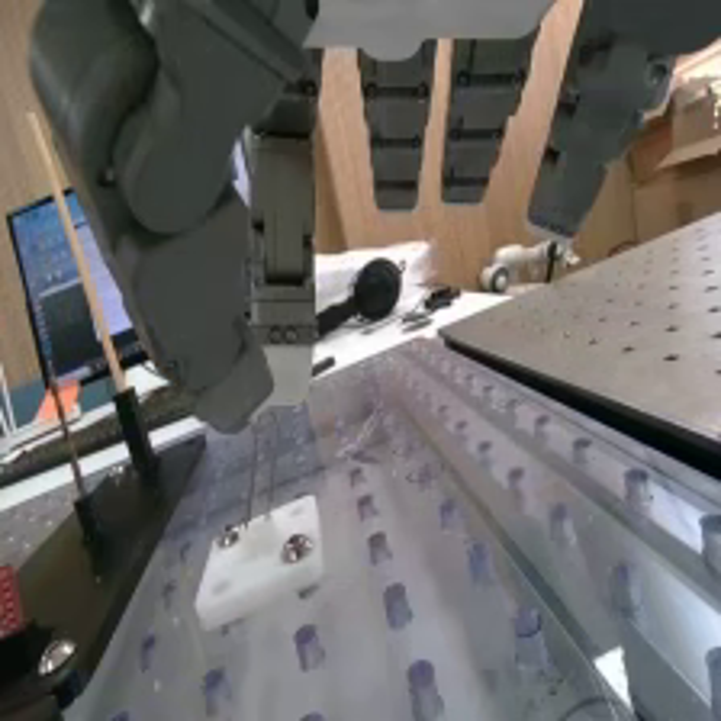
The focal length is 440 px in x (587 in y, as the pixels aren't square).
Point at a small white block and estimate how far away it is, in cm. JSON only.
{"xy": [259, 568], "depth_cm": 13.8}
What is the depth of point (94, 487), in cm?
30.5
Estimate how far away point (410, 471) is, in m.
0.177
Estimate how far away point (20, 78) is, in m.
2.419
